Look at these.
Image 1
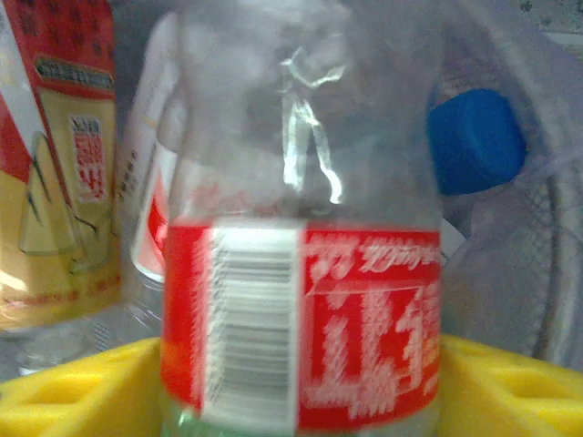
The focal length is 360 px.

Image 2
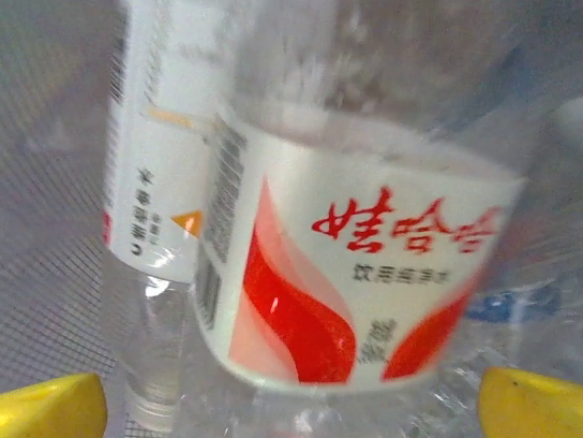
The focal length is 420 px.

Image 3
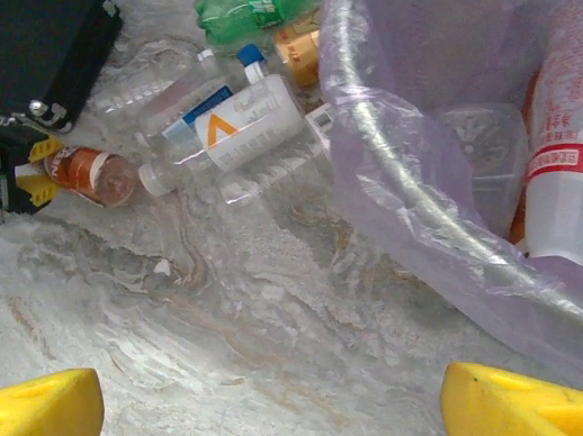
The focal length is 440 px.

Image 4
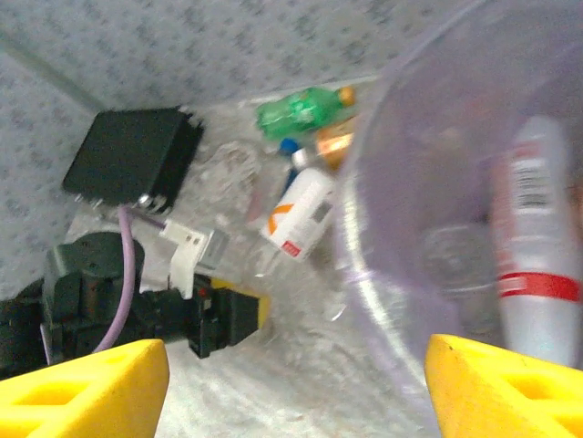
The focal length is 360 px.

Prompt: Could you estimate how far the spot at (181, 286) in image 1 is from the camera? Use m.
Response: 0.073

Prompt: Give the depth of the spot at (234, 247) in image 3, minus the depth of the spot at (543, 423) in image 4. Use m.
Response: 0.407

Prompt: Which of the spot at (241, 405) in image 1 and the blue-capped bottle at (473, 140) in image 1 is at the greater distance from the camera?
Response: blue-capped bottle at (473, 140) in image 1

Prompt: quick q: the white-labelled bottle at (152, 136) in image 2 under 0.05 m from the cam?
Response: nope

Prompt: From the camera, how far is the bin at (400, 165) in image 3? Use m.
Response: 0.135

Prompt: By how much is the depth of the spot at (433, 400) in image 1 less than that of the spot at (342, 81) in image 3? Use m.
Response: 0.077

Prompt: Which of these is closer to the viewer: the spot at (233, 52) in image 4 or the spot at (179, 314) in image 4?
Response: spot at (179, 314) in image 4

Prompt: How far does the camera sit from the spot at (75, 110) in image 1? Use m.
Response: 0.139

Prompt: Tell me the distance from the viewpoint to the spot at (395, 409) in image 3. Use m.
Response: 0.364

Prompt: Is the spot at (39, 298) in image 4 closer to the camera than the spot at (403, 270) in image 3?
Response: yep

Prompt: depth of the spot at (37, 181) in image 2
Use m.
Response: 0.143

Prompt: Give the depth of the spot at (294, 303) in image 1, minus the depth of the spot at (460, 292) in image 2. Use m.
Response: -0.024

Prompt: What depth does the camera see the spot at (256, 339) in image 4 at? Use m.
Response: 0.491

